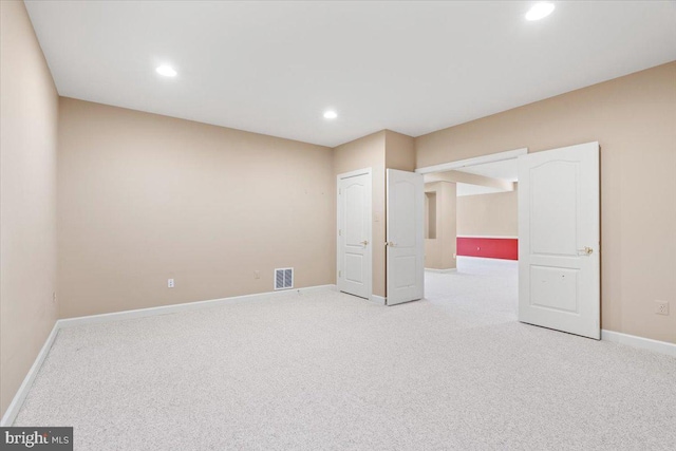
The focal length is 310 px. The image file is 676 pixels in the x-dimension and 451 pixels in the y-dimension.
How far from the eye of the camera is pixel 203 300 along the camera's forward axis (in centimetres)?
445

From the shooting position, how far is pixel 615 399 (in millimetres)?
2062

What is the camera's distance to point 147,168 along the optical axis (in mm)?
4090

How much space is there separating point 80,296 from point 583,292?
5.65 m

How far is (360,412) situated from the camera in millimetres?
1925

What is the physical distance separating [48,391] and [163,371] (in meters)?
0.70

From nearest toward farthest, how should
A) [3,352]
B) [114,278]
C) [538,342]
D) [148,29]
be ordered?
[3,352], [148,29], [538,342], [114,278]

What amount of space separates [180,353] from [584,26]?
431 cm

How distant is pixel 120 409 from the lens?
1.95m

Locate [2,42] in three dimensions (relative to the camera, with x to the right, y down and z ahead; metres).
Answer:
(-1.90, -1.03, 1.75)

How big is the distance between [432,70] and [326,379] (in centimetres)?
296

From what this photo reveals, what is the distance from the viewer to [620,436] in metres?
1.70

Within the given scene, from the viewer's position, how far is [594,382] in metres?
2.29

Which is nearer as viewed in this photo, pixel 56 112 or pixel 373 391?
pixel 373 391

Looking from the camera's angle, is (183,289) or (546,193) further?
(183,289)

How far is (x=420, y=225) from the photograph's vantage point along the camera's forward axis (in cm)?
510

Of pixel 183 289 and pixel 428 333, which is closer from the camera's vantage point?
pixel 428 333

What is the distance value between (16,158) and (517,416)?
3.56 meters

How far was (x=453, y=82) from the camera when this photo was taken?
10.8ft

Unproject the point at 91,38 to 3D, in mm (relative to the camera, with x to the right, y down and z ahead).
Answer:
(-2022, -1532, 2537)

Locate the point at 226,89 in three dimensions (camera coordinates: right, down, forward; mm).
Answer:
(-1235, -1511, 3432)

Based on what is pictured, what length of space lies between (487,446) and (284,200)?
434 centimetres

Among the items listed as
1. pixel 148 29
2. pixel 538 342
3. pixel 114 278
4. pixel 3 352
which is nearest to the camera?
pixel 3 352
